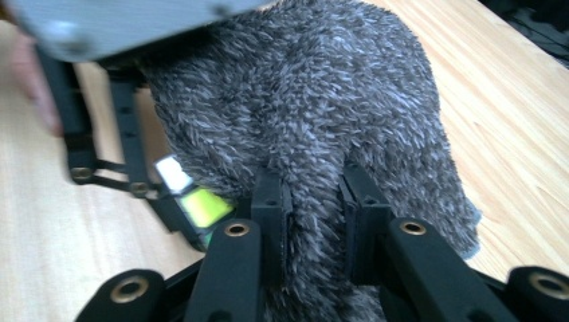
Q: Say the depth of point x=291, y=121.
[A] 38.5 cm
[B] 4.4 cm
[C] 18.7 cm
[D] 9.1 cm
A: D
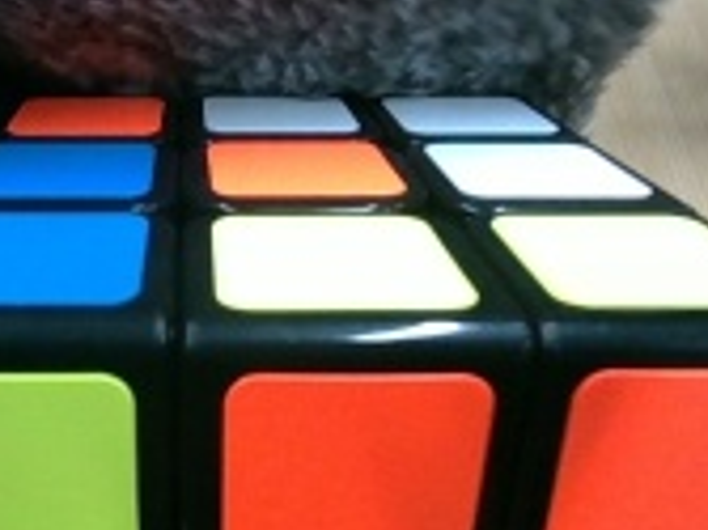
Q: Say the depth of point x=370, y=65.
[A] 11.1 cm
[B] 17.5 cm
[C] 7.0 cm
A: A
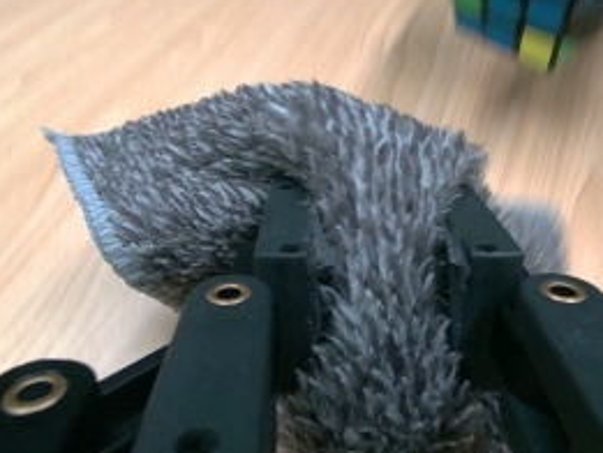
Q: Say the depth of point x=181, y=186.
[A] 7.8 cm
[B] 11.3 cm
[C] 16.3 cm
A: B
